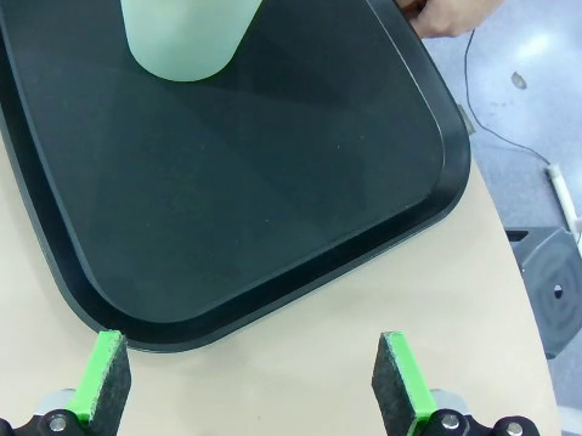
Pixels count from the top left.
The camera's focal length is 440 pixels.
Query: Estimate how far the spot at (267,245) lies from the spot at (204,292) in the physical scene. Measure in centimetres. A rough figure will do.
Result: 4cm
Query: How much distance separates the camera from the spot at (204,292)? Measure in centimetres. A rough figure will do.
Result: 23cm
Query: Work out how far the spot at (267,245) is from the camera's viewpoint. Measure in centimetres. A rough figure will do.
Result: 24cm
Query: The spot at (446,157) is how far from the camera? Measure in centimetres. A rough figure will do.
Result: 29cm
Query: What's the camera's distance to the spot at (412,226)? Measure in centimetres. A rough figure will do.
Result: 26cm
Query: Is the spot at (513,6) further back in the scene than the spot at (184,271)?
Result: Yes
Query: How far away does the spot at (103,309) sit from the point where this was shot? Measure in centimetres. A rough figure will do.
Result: 21cm
